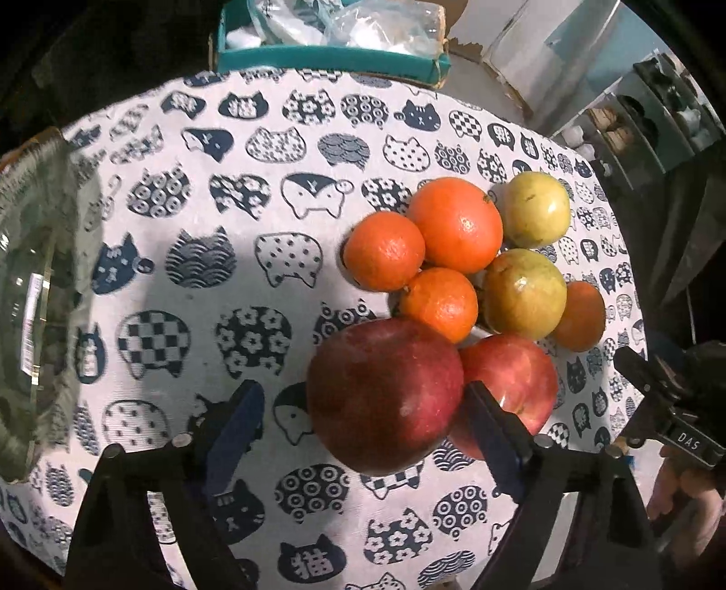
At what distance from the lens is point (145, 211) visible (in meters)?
0.12

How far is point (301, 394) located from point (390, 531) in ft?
0.33

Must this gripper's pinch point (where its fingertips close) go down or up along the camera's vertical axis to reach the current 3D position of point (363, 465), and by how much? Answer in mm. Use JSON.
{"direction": "down", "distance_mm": 28}

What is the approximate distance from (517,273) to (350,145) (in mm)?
148

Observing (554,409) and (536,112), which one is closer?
(554,409)

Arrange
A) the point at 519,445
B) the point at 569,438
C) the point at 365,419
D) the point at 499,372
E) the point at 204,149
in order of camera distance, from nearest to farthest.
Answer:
the point at 519,445
the point at 365,419
the point at 499,372
the point at 204,149
the point at 569,438

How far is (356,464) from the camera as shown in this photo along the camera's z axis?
0.324ft

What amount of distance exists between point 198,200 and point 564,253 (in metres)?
0.35

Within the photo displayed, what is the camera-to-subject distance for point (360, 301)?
0.16 metres

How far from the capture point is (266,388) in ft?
0.44

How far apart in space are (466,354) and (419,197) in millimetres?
96

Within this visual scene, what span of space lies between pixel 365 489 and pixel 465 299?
0.397 feet

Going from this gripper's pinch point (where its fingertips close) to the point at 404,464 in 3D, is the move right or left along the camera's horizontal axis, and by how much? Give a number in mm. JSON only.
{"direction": "right", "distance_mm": 18}

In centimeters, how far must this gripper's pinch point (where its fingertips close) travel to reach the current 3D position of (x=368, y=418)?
3.8

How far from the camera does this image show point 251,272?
0.463 ft

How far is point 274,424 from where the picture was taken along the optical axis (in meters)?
0.13

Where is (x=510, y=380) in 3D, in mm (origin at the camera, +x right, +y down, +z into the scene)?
(70, 35, 115)

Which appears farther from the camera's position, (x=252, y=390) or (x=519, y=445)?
(x=252, y=390)

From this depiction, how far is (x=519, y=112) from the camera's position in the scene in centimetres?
105.9

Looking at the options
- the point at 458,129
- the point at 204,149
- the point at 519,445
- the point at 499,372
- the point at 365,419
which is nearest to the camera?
the point at 519,445

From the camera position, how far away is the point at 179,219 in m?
0.12

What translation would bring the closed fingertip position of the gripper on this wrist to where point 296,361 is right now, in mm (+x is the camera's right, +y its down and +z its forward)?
(-34, -6, 12)

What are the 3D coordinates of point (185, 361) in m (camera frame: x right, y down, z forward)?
(-0.086, 0.027, 0.115)

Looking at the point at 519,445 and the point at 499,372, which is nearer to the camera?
the point at 519,445

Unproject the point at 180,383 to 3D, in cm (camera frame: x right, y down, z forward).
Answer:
(-8.7, 3.7, 11.1)

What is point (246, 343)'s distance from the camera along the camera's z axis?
0.13 m
